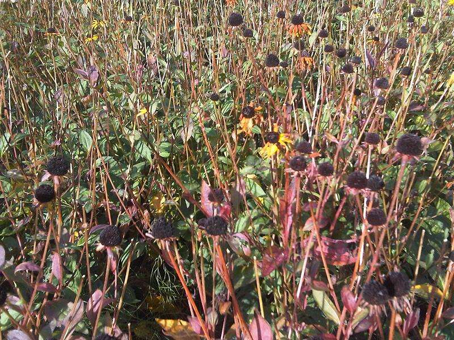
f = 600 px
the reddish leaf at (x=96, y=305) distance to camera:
49 cm
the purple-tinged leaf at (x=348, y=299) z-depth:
44 cm
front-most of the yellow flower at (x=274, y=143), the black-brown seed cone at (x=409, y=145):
the black-brown seed cone
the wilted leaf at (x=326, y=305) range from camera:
48 cm
